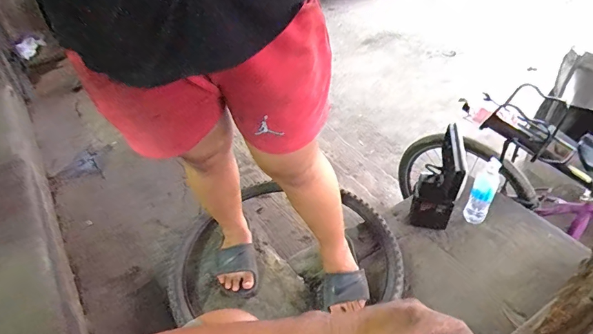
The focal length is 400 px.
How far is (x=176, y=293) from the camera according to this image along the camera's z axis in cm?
109.0

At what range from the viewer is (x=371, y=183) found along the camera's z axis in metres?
2.34

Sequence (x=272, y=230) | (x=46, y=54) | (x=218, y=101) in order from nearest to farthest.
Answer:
(x=218, y=101)
(x=272, y=230)
(x=46, y=54)

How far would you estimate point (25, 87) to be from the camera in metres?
1.80

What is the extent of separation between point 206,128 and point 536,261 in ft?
3.20

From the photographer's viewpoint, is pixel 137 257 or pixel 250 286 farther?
pixel 137 257

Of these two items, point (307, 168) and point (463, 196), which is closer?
point (307, 168)

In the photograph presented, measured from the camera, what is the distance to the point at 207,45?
579mm

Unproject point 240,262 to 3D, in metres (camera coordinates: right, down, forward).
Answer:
(-0.152, 0.261, 1.088)

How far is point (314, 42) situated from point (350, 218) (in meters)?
1.29

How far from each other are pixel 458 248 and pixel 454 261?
0.05 m

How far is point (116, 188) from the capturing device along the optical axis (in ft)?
4.75

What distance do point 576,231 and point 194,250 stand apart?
1.27 metres

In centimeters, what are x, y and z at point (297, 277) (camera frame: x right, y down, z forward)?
(0.3, 31.1, 111.9)

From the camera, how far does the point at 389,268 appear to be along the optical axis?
110.0 centimetres

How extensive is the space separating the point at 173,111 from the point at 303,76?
0.22 meters

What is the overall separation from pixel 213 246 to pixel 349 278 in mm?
416

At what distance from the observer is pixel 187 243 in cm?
119.2

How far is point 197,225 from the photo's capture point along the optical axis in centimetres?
123.3

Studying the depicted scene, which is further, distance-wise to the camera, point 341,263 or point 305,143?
point 341,263

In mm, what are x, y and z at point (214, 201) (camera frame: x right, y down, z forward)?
(-221, 92, 1069)

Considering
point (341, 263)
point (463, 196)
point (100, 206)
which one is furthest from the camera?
point (100, 206)

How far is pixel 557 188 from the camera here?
1.47 m
